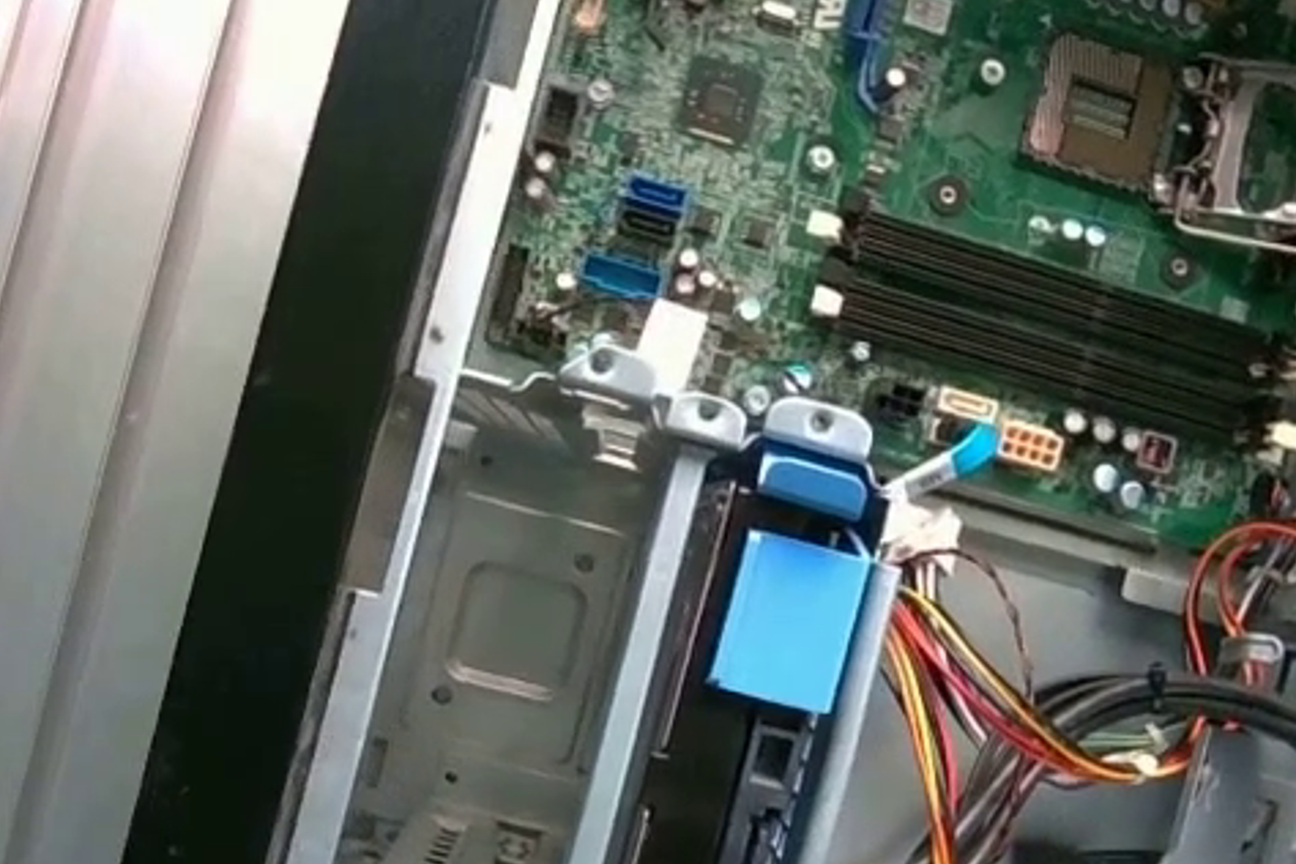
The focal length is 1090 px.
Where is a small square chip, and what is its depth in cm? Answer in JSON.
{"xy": [717, 108], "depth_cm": 31.1}
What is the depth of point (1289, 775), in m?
0.286
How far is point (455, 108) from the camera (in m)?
0.151
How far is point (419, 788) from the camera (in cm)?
31.9
